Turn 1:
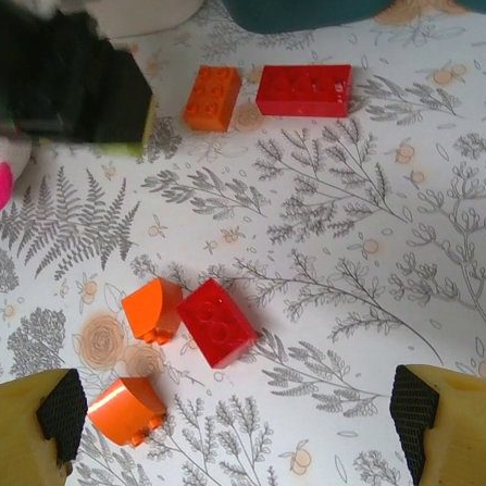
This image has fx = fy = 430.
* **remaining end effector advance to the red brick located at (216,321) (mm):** 145
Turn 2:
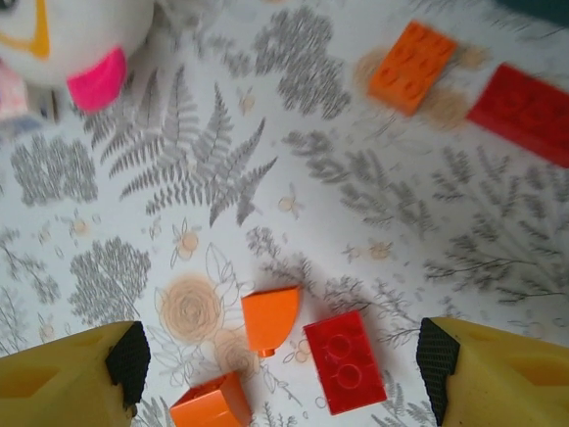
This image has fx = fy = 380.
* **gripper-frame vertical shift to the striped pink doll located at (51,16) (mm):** up by 71
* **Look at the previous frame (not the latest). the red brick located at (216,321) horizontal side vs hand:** left
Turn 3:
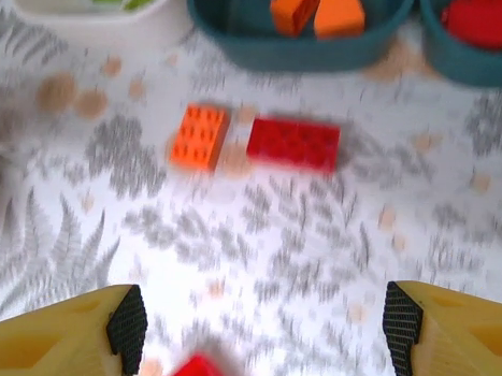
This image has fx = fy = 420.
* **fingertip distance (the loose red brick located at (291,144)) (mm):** 214
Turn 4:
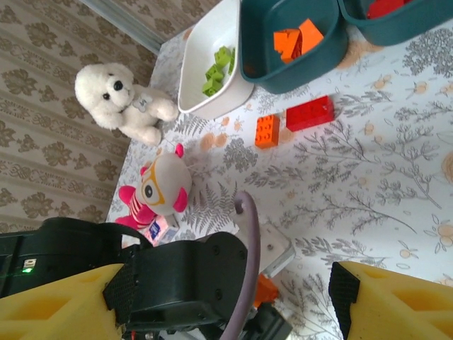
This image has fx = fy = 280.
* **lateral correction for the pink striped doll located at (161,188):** left
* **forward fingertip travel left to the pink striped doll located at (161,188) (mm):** 357
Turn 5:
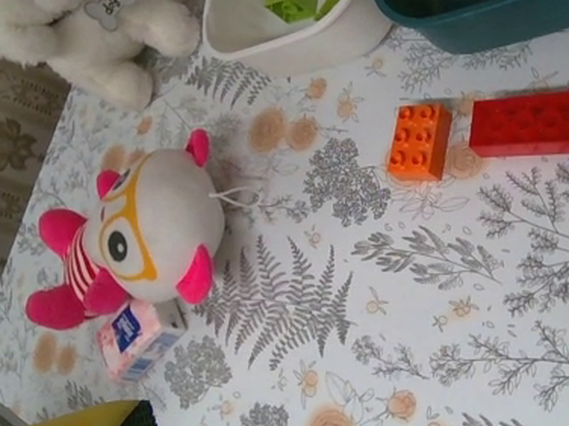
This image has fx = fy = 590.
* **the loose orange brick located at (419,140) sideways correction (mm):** right by 40
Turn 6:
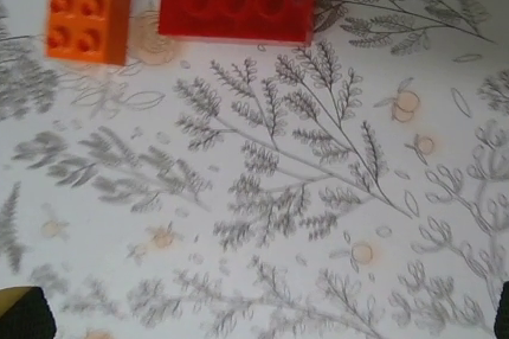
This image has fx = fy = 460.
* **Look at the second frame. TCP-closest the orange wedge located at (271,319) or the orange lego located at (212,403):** orange wedge
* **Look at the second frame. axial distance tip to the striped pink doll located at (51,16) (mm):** 158
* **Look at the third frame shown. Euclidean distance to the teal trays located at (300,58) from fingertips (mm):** 237
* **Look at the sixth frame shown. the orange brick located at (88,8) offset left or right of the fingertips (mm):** left by 82
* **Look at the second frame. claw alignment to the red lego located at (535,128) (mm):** right by 142 / up by 15
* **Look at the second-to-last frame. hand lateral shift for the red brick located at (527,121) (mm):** right by 99
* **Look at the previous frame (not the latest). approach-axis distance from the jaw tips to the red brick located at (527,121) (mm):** 263
